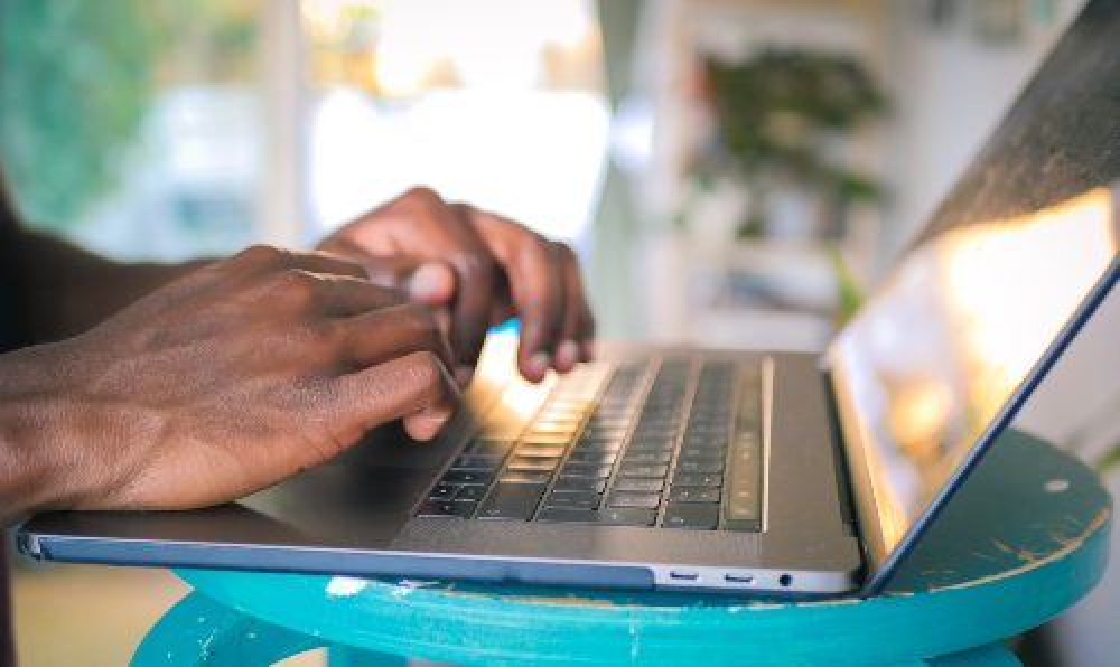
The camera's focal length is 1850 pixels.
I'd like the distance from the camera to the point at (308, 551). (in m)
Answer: Approximately 0.490 metres.
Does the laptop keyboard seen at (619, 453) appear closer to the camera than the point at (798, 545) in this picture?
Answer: no
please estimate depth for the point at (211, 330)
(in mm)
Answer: Depth: 535 millimetres.
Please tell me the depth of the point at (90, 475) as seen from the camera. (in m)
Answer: Its depth is about 0.509 metres.
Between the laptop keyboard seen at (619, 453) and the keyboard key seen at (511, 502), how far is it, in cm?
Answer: Best guess: 6.9 centimetres.
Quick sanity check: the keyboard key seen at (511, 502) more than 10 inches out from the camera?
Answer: yes
